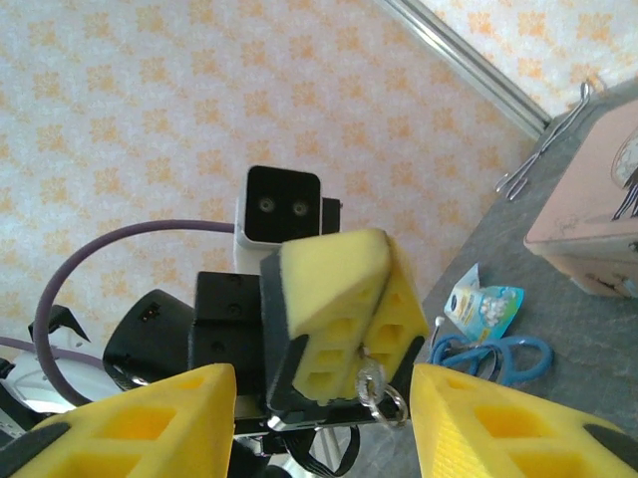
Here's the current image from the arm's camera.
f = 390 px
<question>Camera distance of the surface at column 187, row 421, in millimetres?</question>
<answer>It's roughly 65 mm from the lens.</answer>
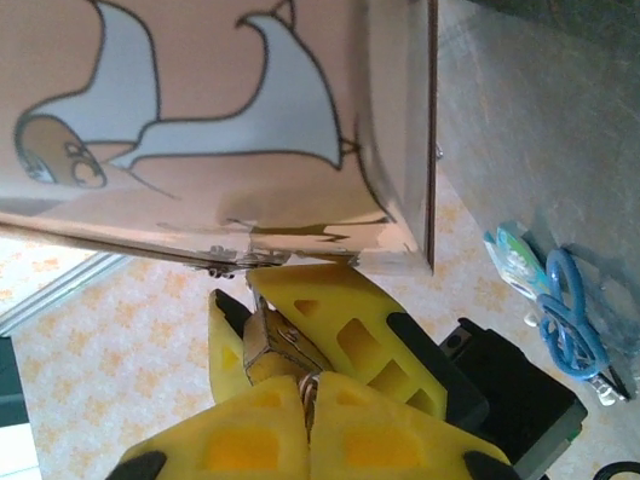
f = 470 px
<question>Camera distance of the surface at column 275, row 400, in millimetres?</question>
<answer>It's roughly 81 mm from the lens.</answer>
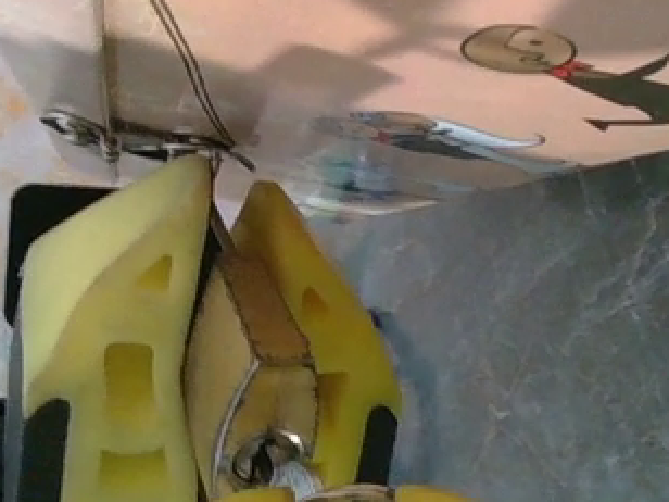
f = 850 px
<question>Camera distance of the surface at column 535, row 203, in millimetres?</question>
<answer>It's roughly 230 mm from the lens.</answer>
